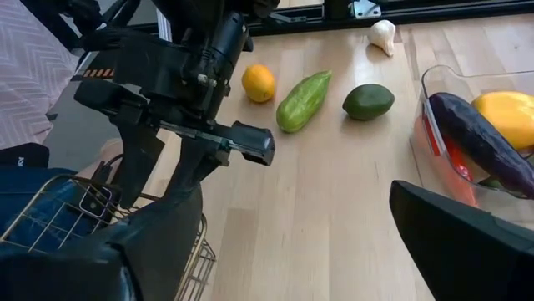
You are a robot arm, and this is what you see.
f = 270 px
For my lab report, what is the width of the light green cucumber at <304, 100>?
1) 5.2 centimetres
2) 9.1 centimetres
1)
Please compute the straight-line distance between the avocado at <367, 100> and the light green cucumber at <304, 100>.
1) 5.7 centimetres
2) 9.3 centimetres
2)
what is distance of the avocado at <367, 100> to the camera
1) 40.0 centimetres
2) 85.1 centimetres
1)
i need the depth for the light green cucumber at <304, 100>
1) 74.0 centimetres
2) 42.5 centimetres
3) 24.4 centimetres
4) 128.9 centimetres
2)
